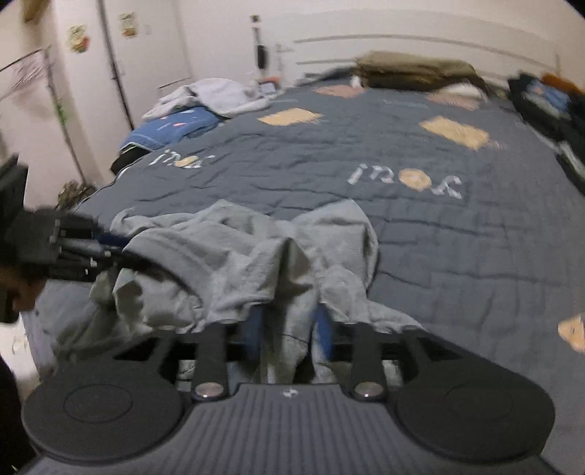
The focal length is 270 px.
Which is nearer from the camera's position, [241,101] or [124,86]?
[241,101]

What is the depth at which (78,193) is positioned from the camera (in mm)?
1657

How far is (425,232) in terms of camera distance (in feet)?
1.072

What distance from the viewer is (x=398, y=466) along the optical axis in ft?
0.105

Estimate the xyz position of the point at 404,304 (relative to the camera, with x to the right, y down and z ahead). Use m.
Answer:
(0.115, 0.059, 0.250)

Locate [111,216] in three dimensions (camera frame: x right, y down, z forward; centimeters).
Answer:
(-38.4, -6.3, 49.6)

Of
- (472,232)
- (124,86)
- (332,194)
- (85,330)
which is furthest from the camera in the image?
(124,86)

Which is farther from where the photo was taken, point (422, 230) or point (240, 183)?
point (240, 183)

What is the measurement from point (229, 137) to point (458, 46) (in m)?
1.429

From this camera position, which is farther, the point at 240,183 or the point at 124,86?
the point at 124,86

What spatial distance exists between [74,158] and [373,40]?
238.2 cm

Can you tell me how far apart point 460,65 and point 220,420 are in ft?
5.296

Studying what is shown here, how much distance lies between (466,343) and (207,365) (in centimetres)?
23.7

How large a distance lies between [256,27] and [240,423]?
2270 millimetres

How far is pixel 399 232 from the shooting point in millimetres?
334

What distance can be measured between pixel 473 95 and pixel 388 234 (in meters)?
1.211

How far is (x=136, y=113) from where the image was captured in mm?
1742

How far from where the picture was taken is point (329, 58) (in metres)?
1.458

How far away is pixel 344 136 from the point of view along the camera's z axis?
24.92 inches

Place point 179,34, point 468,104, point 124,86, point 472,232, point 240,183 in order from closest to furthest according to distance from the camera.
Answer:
point 472,232, point 240,183, point 468,104, point 124,86, point 179,34

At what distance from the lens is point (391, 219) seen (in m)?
0.356

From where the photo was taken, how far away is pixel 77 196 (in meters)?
1.641

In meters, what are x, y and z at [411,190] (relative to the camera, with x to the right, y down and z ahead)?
(0.196, -0.089, 0.402)
